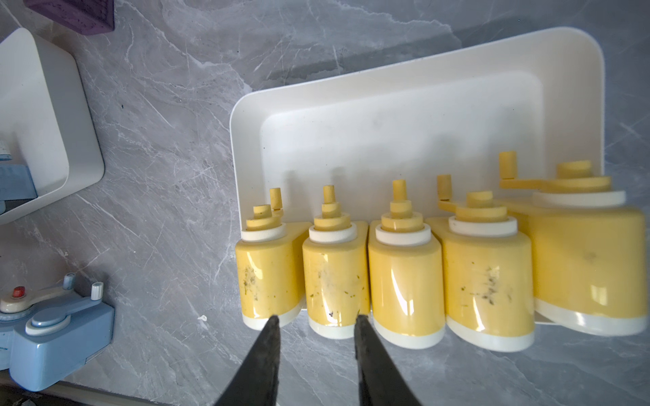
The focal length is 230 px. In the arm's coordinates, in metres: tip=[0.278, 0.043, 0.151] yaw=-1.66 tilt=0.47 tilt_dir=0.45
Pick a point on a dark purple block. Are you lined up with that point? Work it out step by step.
Dark purple block: pixel (86, 16)
Going straight down, the gripper lands at: (340, 276)
Error right in the picture: about -0.314 m
Error up in the picture: about 0.238 m
Picture right, in the arm's axes = (cos(yaw), sin(yaw)) = (cos(-1.66), sin(-1.66)) = (-0.089, -0.996)
Picture up, in the arm's axes = (-sin(yaw), cos(yaw)) = (0.996, -0.089)
Move = error right * picture right + error up * picture up = -0.314 * (-0.089, -0.996) + 0.238 * (0.996, -0.089) = (0.265, 0.292) m
Target = tip + move = (0.278, 0.043) + (0.265, 0.292) = (0.543, 0.335) m
Distance to move = sqrt(0.265^2 + 0.292^2) = 0.394 m
Lined up (within 0.02 m)? 0.394 >= 0.02, so no
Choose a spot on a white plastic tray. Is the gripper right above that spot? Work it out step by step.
White plastic tray: pixel (50, 73)
Going straight down, the gripper lands at: (340, 276)
Error right in the picture: about -0.378 m
Error up in the picture: about 0.181 m
Picture right, in the arm's axes = (cos(yaw), sin(yaw)) = (cos(-1.66), sin(-1.66)) = (-0.089, -0.996)
Picture up, in the arm's axes = (-sin(yaw), cos(yaw)) = (0.996, -0.089)
Move = error right * picture right + error up * picture up = -0.378 * (-0.089, -0.996) + 0.181 * (0.996, -0.089) = (0.214, 0.360) m
Target = tip + move = (0.278, 0.043) + (0.214, 0.360) = (0.492, 0.403) m
Distance to move = sqrt(0.214^2 + 0.360^2) = 0.419 m
Lined up (within 0.02 m)? 0.419 >= 0.02, so no
